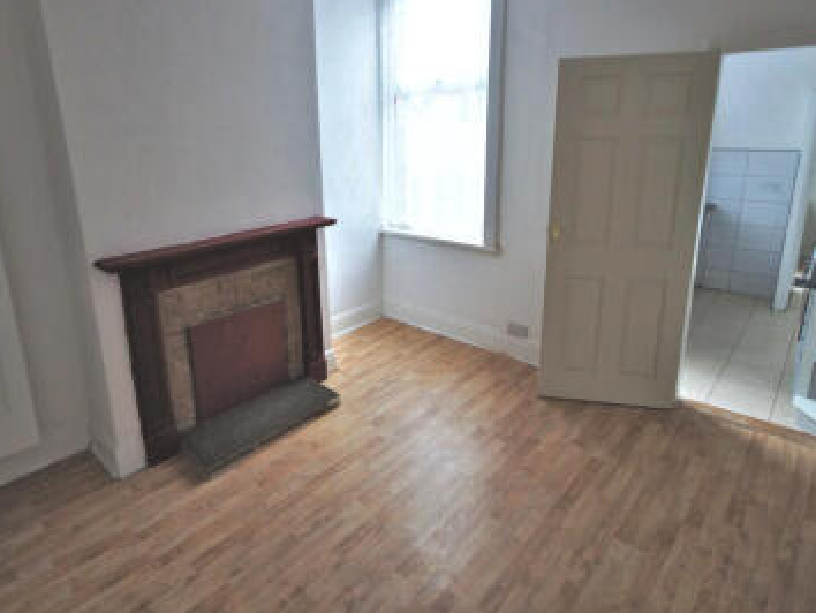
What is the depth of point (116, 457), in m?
2.306
